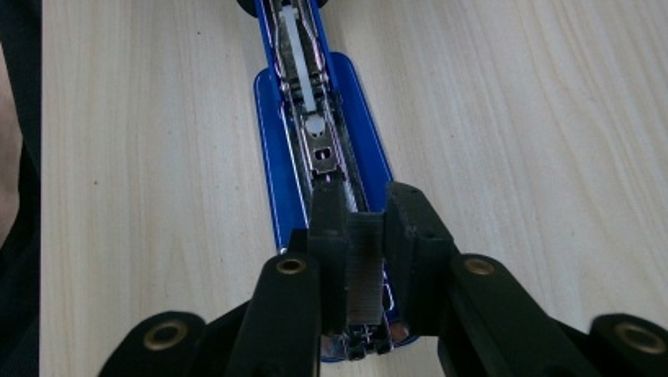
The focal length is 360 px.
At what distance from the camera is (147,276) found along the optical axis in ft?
0.52

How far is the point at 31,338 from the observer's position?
0.611ft

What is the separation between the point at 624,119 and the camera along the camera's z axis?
0.17 metres

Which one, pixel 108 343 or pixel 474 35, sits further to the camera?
pixel 474 35

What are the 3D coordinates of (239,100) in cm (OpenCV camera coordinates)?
(-4.7, -4.4, 17.6)

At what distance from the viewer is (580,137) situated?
0.537ft

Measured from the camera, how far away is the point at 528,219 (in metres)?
0.16

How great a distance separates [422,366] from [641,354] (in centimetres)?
10.7

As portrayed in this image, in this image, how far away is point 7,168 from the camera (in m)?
0.20

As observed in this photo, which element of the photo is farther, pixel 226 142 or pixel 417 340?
pixel 226 142

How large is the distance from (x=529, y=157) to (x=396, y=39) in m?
0.09

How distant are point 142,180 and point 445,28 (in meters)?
0.17

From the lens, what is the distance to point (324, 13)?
0.18 meters

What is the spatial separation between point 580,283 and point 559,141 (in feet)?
0.21

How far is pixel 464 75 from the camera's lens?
173mm

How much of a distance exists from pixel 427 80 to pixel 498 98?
0.04 meters

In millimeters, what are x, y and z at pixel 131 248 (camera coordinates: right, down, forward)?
(-93, 28, 163)

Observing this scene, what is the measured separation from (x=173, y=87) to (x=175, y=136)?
1.05 inches

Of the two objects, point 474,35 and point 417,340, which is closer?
point 417,340

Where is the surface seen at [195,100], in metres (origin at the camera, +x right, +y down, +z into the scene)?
(-0.069, -0.044, 0.177)

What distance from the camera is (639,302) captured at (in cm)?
14.7
